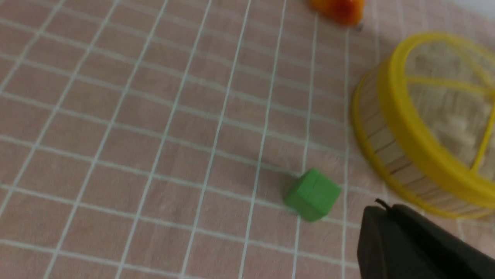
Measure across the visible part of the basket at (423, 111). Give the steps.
Physical size ≈ 20.5 cm
Opposite edges: (423, 33), (423, 208)
Size in the image = 208 - 33 = 175 px
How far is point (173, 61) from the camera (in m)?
0.379
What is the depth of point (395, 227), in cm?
10.0
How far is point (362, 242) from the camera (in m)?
0.114
